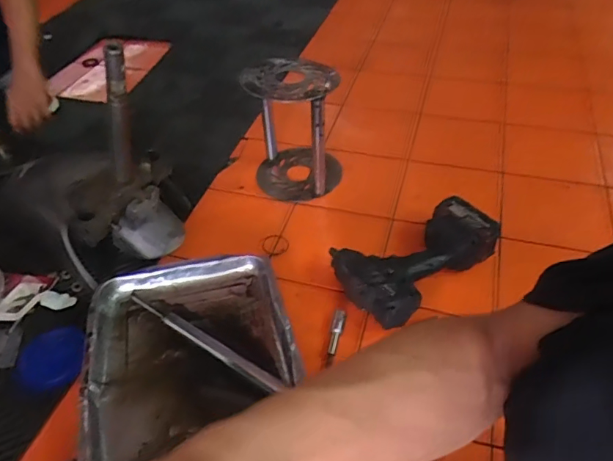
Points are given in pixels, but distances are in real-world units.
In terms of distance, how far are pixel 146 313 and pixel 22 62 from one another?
64.6cm

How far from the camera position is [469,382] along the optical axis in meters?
0.326

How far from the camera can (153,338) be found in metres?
0.806

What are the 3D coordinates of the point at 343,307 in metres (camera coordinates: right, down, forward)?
(0.062, 0.130, 0.830)

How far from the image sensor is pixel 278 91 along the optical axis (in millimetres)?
894

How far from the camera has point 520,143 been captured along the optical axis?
1174 mm

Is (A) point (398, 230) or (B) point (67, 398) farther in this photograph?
(A) point (398, 230)

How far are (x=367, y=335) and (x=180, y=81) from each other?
0.886 meters

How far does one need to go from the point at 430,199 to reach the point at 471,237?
32.0 cm

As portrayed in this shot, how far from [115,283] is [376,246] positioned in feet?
1.648

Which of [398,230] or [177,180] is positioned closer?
[398,230]

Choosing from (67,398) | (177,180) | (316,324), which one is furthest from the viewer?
(177,180)

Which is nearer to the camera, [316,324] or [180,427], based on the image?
[180,427]

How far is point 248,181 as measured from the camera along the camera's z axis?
1.091 meters

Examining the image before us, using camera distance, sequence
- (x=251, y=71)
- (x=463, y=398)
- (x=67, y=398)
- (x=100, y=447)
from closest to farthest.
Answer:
(x=463, y=398) → (x=100, y=447) → (x=67, y=398) → (x=251, y=71)

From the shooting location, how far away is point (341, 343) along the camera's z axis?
77.3cm

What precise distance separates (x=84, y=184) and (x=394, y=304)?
0.534 m

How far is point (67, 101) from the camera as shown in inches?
52.43

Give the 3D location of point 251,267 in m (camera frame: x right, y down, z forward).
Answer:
(-0.096, 0.065, 0.866)

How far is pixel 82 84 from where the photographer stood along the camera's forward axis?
58.49 inches

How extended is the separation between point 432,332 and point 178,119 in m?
1.142

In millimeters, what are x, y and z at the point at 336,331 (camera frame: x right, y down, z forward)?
(48, 159, 779)

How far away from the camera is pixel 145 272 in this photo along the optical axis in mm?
844
